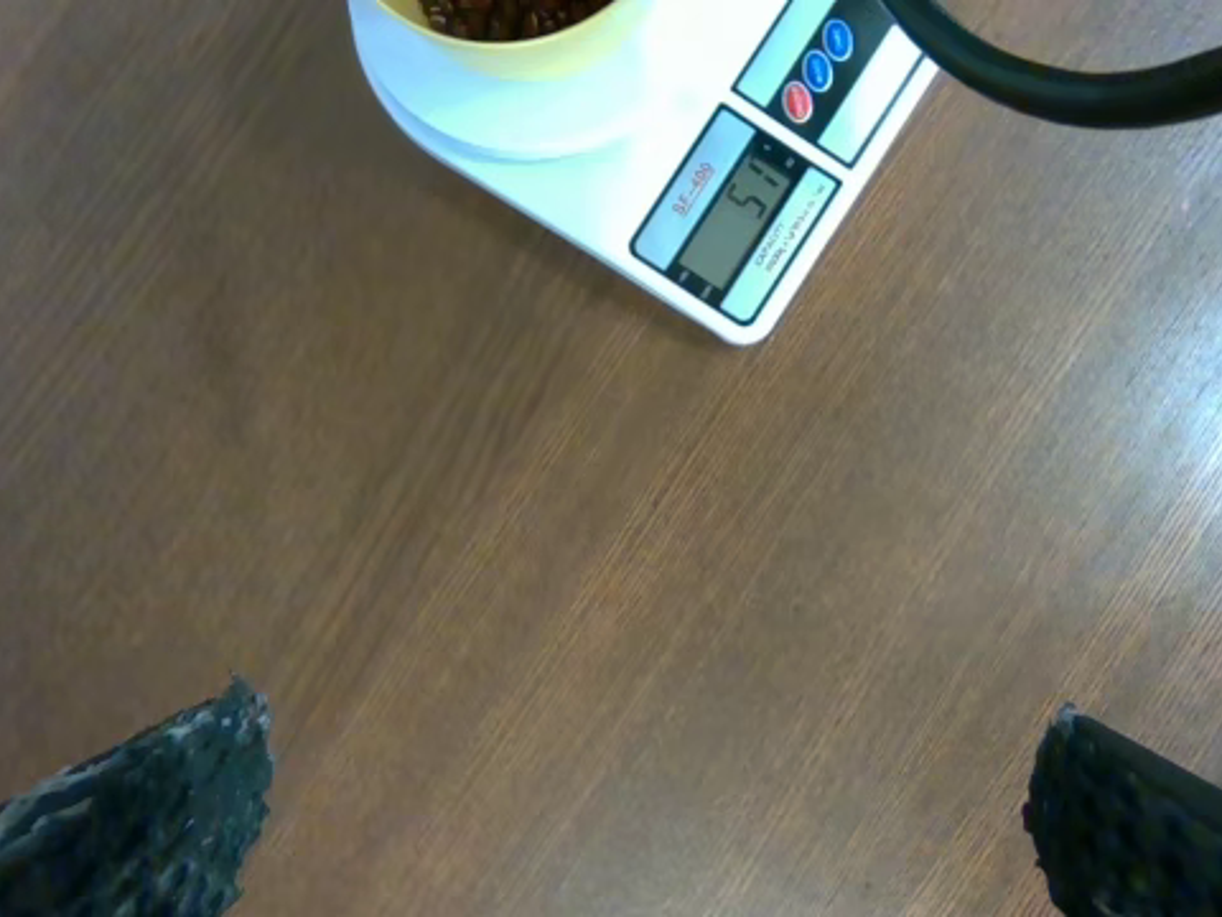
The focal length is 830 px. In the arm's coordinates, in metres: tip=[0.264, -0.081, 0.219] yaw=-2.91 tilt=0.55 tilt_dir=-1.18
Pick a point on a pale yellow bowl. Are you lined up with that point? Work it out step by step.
Pale yellow bowl: pixel (540, 59)
Where the gripper would land: (714, 594)
Error right in the picture ≈ -0.058 m
Error up in the picture ≈ 0.183 m
Picture right, in the arm's axes = (cos(yaw), sin(yaw)) = (cos(-2.91), sin(-2.91)) = (-0.973, -0.230)
Picture up, in the arm's axes = (-sin(yaw), cos(yaw)) = (0.230, -0.973)
Move = error right × picture right + error up × picture up = -0.058 × (-0.973, -0.230) + 0.183 × (0.230, -0.973) = (0.099, -0.165) m
Target = tip + move = (0.264, -0.081) + (0.099, -0.165) = (0.363, -0.246) m
Length of the move = √(0.099² + (-0.165)²) = 0.192 m
Lined up (within 0.02 m)? 0.192 ≥ 0.02, so no
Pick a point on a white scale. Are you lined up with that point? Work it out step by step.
White scale: pixel (693, 154)
Where the gripper would land: (714, 594)
Error right in the picture ≈ -0.008 m
Error up in the picture ≈ 0.167 m
Picture right, in the arm's axes = (cos(yaw), sin(yaw)) = (cos(-2.91), sin(-2.91)) = (-0.973, -0.230)
Picture up, in the arm's axes = (-sin(yaw), cos(yaw)) = (0.230, -0.973)
Move = error right × picture right + error up × picture up = -0.008 × (-0.973, -0.230) + 0.167 × (0.230, -0.973) = (0.046, -0.161) m
Target = tip + move = (0.264, -0.081) + (0.046, -0.161) = (0.310, -0.242) m
Length of the move = √(0.046² + (-0.161)²) = 0.167 m
Lined up (within 0.02 m)? 0.167 ≥ 0.02, so no
